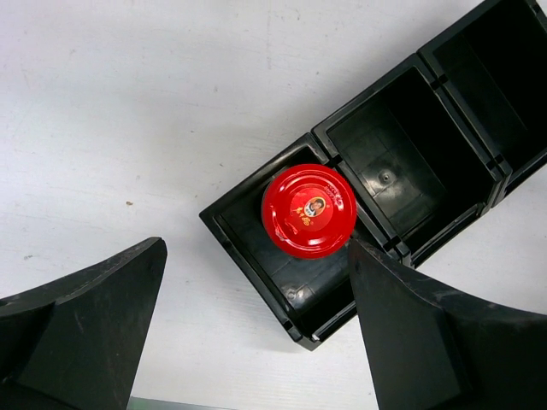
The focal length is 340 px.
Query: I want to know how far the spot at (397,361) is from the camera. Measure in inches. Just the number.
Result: 3.7
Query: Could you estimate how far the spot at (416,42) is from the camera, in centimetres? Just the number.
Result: 37.6
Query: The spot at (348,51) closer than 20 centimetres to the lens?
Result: No
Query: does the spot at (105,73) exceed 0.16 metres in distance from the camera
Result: Yes
